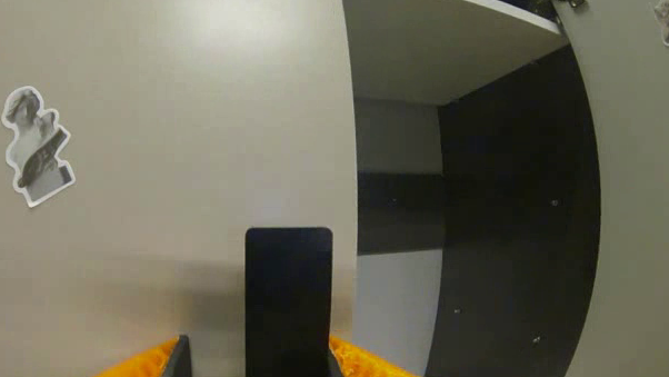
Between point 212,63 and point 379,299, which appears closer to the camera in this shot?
point 212,63

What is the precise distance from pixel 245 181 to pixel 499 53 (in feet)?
0.926

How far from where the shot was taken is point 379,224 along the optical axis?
1.462 feet

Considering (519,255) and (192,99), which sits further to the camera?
(519,255)

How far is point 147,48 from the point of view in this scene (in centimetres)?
13.3

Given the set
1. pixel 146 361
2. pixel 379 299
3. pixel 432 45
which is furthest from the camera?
pixel 379 299

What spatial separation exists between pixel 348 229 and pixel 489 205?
28.3cm

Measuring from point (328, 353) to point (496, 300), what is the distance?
1.039ft

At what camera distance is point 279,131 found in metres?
0.150

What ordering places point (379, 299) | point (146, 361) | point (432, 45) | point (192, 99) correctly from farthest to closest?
point (379, 299) → point (432, 45) → point (192, 99) → point (146, 361)

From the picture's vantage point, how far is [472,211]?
40.9 centimetres

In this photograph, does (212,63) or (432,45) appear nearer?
(212,63)

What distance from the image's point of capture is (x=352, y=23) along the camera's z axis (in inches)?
9.67

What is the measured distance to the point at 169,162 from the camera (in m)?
0.134

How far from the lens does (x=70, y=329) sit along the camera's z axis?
11.2 centimetres

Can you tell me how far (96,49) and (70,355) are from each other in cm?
16.4

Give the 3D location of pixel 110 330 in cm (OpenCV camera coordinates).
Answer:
(-9.3, 7.2, 11.9)

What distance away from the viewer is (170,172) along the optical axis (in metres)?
0.134

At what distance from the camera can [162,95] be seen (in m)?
0.135

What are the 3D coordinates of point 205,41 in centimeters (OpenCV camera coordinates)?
(-5.7, -7.7, 14.2)

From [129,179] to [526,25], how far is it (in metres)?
0.303

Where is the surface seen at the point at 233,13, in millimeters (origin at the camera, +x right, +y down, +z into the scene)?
(-45, -96, 148)

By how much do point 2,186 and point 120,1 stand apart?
11.8 cm
